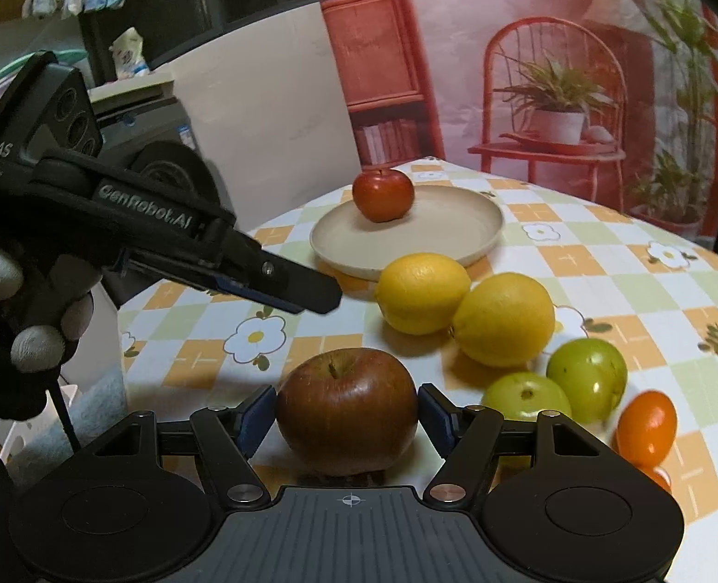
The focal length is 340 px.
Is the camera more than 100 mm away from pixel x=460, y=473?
No

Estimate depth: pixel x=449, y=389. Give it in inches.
Roughly 7.8 in.

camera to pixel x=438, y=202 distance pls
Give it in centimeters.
The camera is 39.6 cm from pixel x=438, y=202.

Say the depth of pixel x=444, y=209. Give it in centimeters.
Pixel x=444, y=209 sits about 38.6 cm away.

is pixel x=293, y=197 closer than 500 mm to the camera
No

